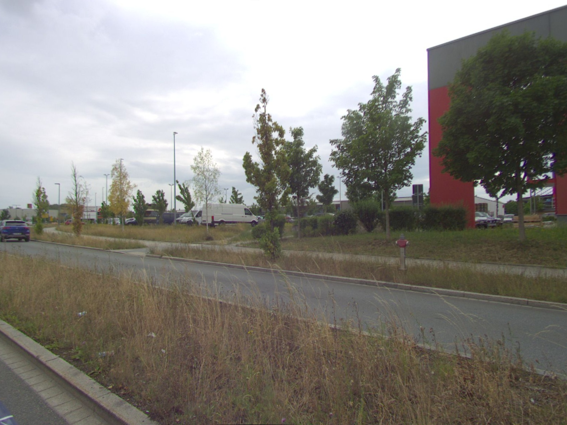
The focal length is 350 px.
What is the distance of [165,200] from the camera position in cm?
4218

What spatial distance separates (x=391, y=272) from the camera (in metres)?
9.12

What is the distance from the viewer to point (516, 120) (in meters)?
11.8

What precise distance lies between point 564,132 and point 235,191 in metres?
46.3

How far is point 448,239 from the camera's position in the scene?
16242mm

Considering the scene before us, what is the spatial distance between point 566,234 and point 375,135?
8408 mm

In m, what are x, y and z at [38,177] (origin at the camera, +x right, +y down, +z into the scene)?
(-22.73, -3.11, 31.24)

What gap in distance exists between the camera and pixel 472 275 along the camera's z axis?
29.7 feet

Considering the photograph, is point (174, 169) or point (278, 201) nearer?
point (278, 201)

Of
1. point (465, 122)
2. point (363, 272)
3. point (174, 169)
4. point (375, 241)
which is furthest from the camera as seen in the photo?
point (174, 169)

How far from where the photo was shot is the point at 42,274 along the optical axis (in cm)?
728

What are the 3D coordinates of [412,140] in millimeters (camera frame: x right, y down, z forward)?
(5933, -3263, 16887)

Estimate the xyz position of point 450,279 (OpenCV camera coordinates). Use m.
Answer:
(3.80, 1.49, 8.39)

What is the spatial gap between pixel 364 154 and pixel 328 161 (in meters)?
1.73

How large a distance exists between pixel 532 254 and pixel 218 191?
18.7 meters

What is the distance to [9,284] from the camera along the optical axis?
6.09 metres

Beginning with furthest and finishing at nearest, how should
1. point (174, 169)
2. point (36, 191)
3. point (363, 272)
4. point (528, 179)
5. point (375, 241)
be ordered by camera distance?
1. point (174, 169)
2. point (36, 191)
3. point (375, 241)
4. point (528, 179)
5. point (363, 272)

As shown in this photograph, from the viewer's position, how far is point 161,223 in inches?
1626

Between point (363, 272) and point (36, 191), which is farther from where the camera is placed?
point (36, 191)

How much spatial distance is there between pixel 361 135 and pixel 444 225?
852cm

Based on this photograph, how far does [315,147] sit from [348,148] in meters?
4.24

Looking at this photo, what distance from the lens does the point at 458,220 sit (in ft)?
67.5

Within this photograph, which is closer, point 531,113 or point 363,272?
point 363,272
